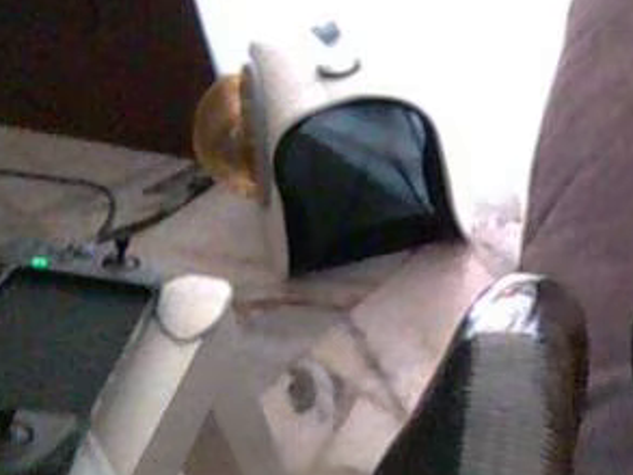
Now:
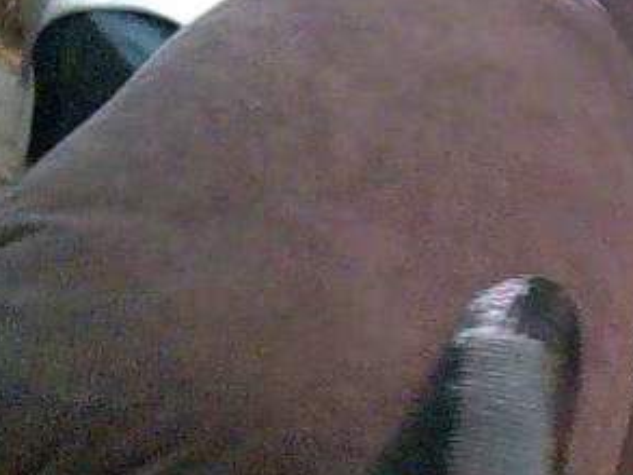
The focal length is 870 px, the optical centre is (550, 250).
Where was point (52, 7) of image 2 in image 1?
[278, 123]
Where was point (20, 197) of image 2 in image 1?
hidden
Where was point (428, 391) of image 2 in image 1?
on the gripper
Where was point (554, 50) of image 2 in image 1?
out of view
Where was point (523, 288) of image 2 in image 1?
on the gripper
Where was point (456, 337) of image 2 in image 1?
on the gripper
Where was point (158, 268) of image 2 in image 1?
out of view
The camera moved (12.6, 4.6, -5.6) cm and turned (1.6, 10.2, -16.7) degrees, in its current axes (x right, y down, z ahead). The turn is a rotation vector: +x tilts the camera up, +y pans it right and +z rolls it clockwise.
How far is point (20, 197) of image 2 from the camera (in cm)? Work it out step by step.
Match in image 1: hidden, so can't triangulate
Depth by eye ≈ 30.8 cm
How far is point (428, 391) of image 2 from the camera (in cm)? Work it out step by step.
Match in image 1: it moves with the camera, so can't triangulate
Depth by eye ≈ 7.4 cm
